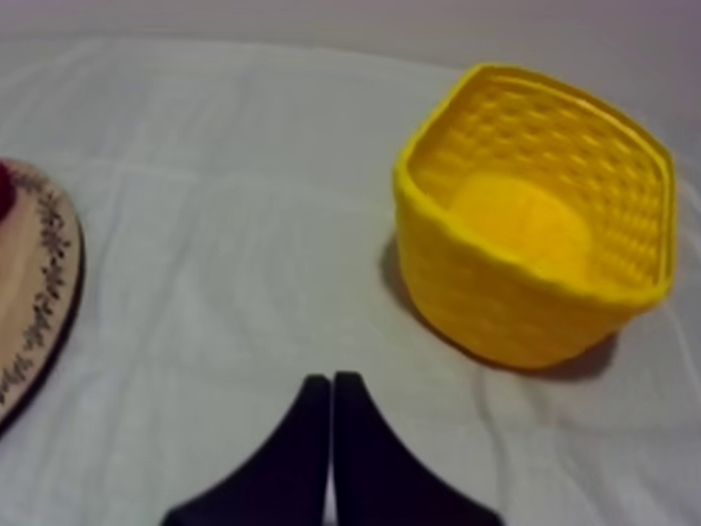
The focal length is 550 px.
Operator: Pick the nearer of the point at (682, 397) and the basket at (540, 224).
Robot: The point at (682, 397)
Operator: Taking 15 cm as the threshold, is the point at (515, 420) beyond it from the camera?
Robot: Yes
